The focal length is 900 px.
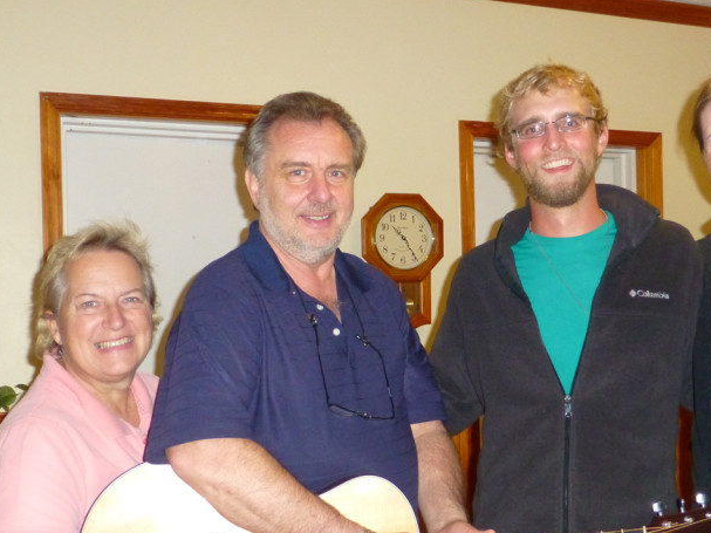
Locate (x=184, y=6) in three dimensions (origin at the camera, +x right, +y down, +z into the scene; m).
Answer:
(-0.68, -1.04, 3.76)

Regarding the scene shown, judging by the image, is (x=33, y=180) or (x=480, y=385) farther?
(x=33, y=180)

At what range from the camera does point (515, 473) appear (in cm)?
179

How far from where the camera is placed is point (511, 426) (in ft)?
5.99

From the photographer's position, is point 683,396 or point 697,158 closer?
point 683,396

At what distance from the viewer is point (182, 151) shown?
3955mm

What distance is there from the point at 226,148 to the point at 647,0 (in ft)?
7.17

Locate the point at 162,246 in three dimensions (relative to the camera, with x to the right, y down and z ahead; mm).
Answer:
(-810, -81, 3923)

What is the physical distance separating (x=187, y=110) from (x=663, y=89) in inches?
92.4

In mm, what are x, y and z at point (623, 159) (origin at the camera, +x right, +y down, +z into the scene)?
(1371, -546, 4533)

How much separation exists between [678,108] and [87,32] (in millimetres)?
2795

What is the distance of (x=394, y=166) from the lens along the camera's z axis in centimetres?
400

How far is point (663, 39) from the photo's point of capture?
4.48 metres

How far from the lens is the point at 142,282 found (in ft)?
6.07

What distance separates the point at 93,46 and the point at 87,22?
0.29 ft

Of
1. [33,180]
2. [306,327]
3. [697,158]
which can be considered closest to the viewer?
[306,327]

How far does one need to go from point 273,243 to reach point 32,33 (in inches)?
87.9

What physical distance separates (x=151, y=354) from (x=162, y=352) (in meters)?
0.07

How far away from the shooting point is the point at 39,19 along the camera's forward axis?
3.59 m

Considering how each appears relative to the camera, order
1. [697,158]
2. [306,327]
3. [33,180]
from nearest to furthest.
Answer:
[306,327] < [33,180] < [697,158]

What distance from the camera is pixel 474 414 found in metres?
1.99

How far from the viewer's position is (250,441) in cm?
155

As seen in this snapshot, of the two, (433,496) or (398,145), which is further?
(398,145)
